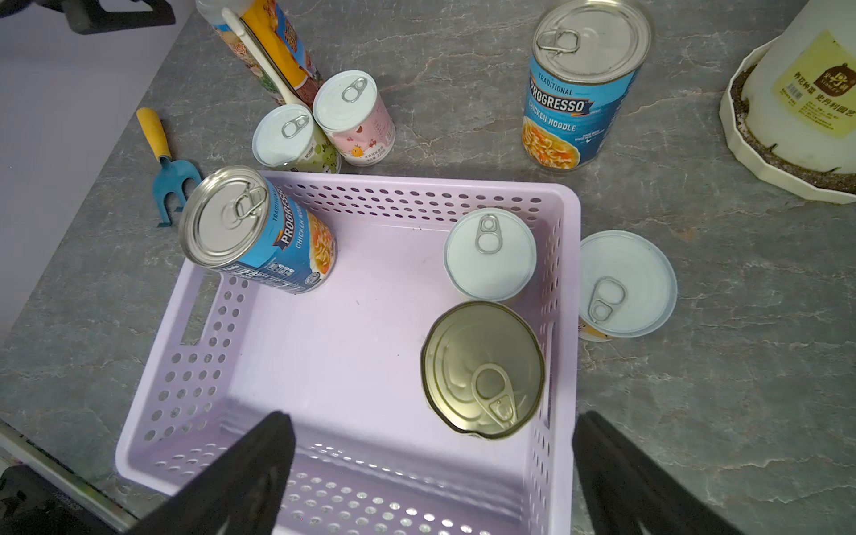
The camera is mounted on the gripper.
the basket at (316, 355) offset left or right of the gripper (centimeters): left 11.9
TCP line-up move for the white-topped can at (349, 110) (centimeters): left 8.8 / up 7.9
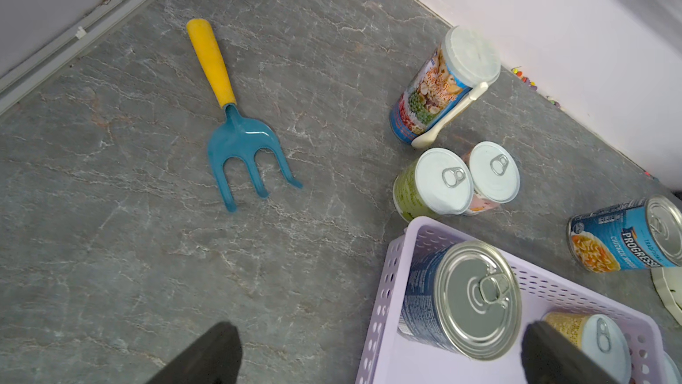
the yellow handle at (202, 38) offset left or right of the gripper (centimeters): left 19.1
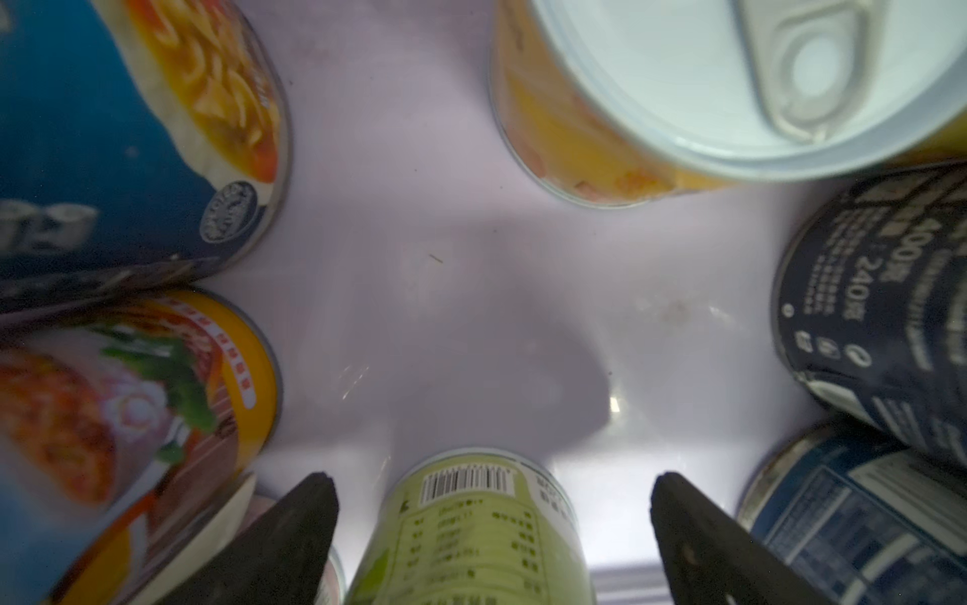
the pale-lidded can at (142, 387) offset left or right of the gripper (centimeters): left 6.9
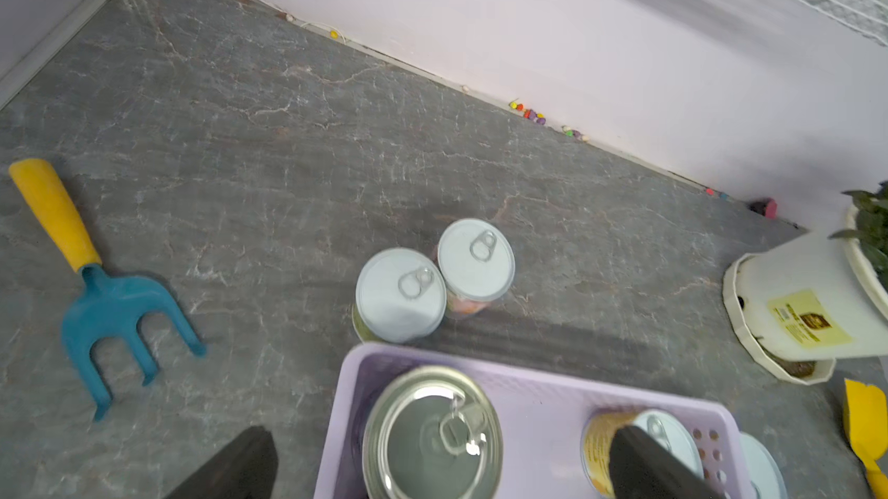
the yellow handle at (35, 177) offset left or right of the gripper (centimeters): left 32.5
